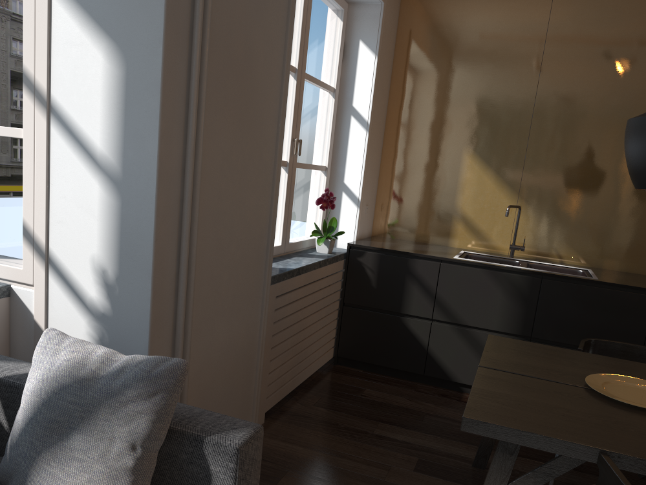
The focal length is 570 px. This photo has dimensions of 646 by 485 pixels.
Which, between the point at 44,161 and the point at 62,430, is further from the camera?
the point at 44,161

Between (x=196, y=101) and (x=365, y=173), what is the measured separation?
2261 mm

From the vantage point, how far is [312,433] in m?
2.94

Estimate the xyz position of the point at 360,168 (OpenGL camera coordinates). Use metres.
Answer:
(0.27, 0.52, -4.10)

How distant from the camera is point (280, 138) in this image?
8.87 feet

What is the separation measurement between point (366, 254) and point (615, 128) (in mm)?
1900

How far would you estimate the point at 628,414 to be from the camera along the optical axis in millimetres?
1849

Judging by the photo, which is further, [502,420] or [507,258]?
[507,258]

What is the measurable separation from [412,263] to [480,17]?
6.11 ft

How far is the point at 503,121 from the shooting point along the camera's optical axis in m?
4.20

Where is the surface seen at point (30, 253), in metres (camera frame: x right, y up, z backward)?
(-1.07, -0.04, -2.10)

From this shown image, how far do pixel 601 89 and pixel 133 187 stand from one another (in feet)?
11.0

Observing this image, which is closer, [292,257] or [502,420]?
[502,420]

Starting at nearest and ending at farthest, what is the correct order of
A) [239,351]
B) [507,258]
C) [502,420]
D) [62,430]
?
[62,430] < [502,420] < [239,351] < [507,258]

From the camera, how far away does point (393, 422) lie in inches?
125

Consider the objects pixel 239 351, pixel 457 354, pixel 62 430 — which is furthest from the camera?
pixel 457 354

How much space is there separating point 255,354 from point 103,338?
92 centimetres

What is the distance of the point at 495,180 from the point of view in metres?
4.25

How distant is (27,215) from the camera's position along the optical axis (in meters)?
2.09

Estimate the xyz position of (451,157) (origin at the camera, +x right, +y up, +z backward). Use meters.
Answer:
(0.96, 0.63, -4.35)

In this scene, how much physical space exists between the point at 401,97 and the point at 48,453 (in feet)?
12.1

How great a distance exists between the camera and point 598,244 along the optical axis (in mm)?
4040

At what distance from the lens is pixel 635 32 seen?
3.88m
